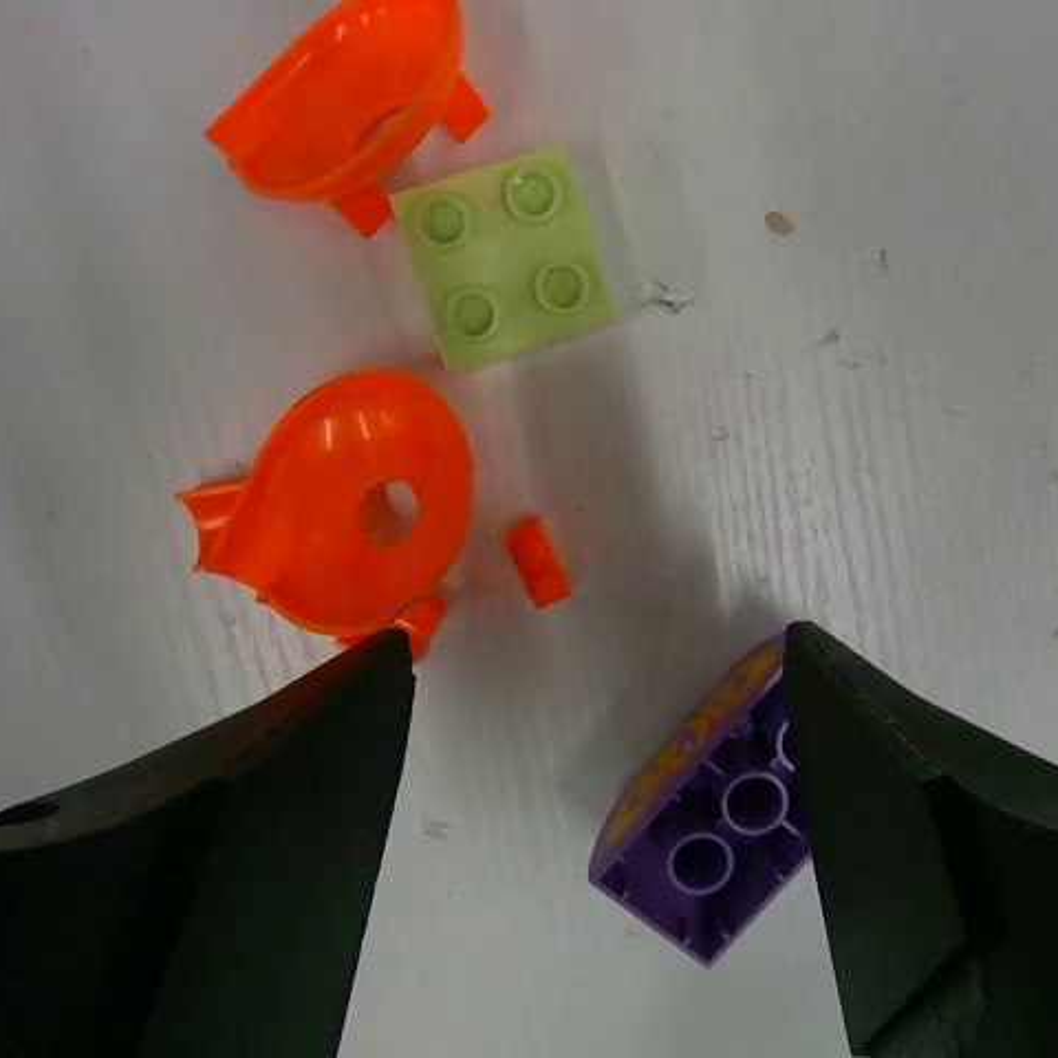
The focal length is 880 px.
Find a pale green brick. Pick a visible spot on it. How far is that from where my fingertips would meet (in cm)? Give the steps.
Where the fingertips would meet: at (597, 648), depth ≈ 14.9 cm
Pale green brick: at (510, 252), depth ≈ 14.9 cm
Ahead = object depth - fingertip depth = 14.9 - 14.9 = 0.0 cm
Right of the fingertips ≈ -1.5 cm
Down from the fingertips ≈ -6.8 cm
Distance = √(ahead² + right² + down²) = √(0.0² + (-1.5)² + (-6.8)²) = 7.0 cm
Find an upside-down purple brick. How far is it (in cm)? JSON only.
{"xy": [724, 827], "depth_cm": 17.0}
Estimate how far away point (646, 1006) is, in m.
0.196
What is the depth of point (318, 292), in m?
0.165
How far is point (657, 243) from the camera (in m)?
0.169
